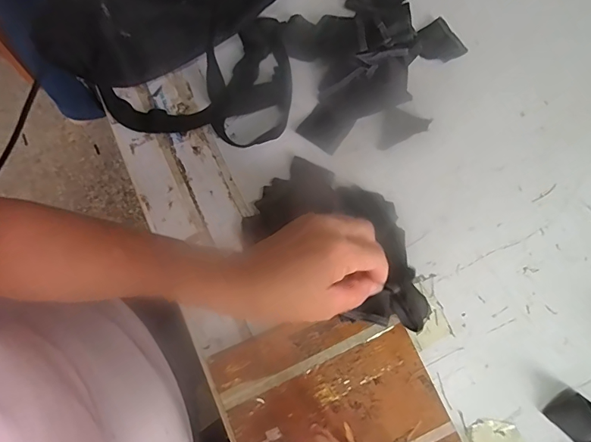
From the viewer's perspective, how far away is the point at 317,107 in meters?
0.467

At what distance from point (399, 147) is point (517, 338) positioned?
0.222 metres

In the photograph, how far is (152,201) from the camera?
44.0cm

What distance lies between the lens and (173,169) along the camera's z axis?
0.448 m

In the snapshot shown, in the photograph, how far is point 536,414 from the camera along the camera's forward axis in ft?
1.283

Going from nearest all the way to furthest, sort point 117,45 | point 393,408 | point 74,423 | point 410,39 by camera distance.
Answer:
point 74,423, point 393,408, point 117,45, point 410,39

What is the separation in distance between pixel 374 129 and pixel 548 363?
286mm

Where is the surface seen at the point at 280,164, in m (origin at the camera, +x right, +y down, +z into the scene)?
(-0.016, -0.059, 0.447)

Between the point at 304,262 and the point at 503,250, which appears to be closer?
the point at 304,262

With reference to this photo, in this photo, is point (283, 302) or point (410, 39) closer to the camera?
point (283, 302)

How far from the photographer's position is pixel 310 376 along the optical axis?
0.384 meters

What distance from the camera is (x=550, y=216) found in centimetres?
44.0

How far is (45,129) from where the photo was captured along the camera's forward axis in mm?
1339

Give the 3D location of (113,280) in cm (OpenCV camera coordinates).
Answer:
(-13.2, 4.3, 30.8)

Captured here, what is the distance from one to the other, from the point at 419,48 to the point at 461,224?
205 mm

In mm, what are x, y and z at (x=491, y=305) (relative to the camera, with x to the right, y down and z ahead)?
(191, 83, 416)

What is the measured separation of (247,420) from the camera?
1.225 feet

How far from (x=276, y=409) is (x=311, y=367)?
0.152 ft

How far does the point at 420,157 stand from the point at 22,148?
1321mm

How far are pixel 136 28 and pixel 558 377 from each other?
0.538 metres

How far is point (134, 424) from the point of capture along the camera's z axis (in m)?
0.338

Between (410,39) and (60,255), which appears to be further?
(410,39)

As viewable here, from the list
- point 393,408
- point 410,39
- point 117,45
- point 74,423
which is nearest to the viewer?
point 74,423
